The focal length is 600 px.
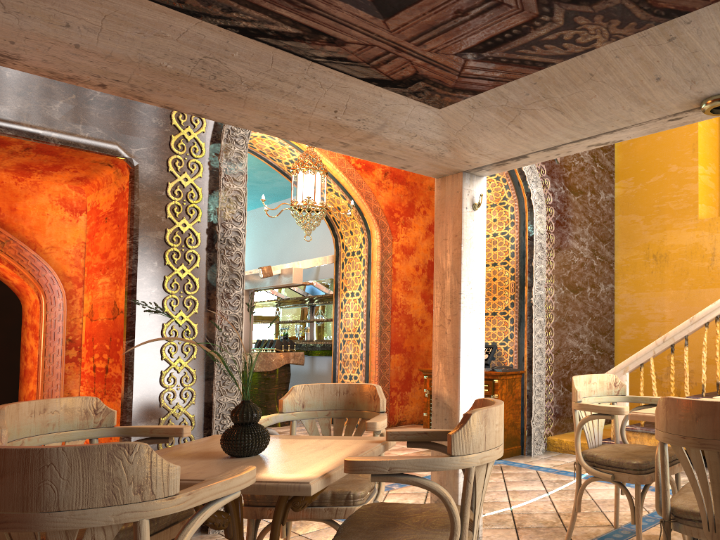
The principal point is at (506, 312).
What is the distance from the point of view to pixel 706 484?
8.65 feet

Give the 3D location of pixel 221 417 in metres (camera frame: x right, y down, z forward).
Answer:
(-2.14, 0.79, 4.54)

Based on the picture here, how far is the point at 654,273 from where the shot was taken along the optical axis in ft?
28.0

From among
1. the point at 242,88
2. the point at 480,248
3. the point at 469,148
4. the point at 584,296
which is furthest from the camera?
the point at 584,296

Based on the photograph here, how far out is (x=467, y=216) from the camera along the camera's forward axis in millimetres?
3684

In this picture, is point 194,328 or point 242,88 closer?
point 242,88

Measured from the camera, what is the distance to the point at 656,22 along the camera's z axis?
2.12m

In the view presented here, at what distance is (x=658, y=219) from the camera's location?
853cm

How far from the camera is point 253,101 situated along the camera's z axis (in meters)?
2.56

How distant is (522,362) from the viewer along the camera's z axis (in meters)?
7.44

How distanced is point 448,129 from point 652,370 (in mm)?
4494

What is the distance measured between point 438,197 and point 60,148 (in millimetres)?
2555

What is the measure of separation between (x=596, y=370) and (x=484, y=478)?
6.31 metres

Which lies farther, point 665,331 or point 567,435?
point 665,331

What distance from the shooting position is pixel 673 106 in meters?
2.65

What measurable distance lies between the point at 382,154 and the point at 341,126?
44cm

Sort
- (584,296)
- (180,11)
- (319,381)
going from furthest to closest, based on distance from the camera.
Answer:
(319,381), (584,296), (180,11)

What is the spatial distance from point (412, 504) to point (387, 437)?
33 centimetres

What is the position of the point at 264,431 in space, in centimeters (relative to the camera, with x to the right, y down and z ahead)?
(-103, 51, 258)

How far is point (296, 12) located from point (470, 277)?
75.0 inches

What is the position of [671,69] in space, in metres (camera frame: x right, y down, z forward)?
(0.65, -0.96, 2.37)

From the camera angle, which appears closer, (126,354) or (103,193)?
(126,354)

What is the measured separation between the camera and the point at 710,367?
7.95m
